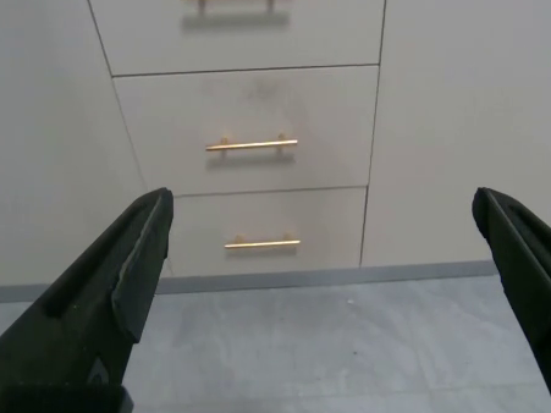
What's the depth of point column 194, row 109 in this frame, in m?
0.674 metres
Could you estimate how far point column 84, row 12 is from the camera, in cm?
57.8 centimetres
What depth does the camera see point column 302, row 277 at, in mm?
936 millimetres
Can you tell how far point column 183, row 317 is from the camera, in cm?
88.2 centimetres
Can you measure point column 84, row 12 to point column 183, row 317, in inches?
23.7 inches
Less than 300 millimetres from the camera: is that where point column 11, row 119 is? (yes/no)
No
